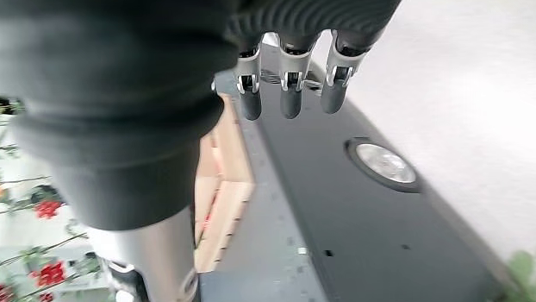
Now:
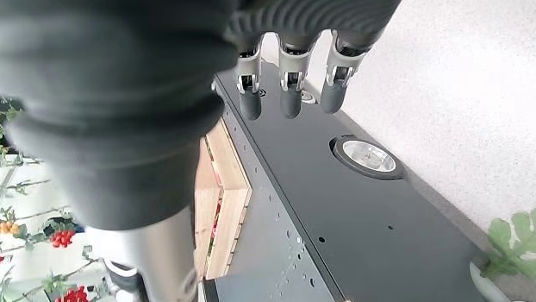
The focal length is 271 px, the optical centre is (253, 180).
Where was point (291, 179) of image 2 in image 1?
[300, 177]
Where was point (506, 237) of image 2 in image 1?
[527, 272]
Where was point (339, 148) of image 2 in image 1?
[352, 151]
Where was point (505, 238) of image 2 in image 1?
[526, 273]
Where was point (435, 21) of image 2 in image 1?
[479, 22]
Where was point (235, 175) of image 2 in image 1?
[237, 166]
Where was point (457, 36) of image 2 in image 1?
[502, 42]
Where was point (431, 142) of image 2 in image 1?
[455, 156]
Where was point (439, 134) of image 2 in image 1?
[467, 148]
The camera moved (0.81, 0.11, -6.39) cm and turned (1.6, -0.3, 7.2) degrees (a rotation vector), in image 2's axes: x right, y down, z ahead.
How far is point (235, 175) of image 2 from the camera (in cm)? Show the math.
In image 1: (237, 166)
Lens distortion: small
With the camera's turn undone = (237, 166) rotated by (-1.6, 0.3, -7.2) degrees = (237, 176)
Parallax in x = 237 − 235 = 2 px, too small to triangulate
Depth by eye ≈ 63.9 cm
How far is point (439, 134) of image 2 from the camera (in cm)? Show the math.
In image 1: (467, 148)
Lens distortion: small
With the camera's turn undone = (467, 148) rotated by (-1.6, 0.3, -7.2) degrees = (463, 129)
Parallax in x = 463 − 439 = 24 px
Pixels from centre = 463 − 253 = 210 px
Depth = (focal length × move right − pixels from centre × move ahead) ÷ parallax = (271 × 0.81 − 210 × (-6.39)) ÷ 24 = (219.51 − (-1341.9)) ÷ 24 = 1561.41 ÷ 24 = 65.1 cm
